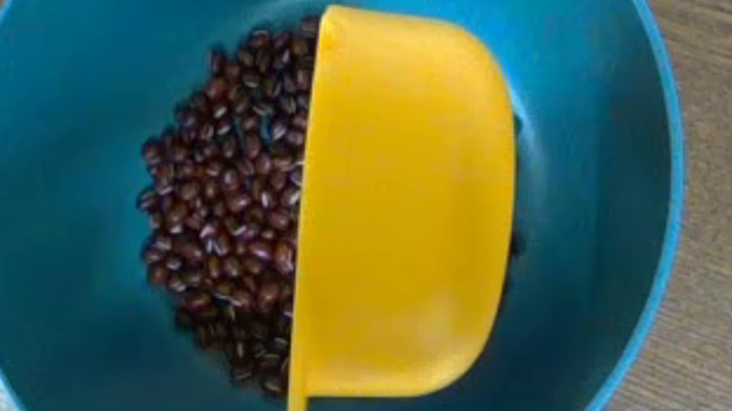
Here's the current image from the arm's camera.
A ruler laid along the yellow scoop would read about 2 inches.
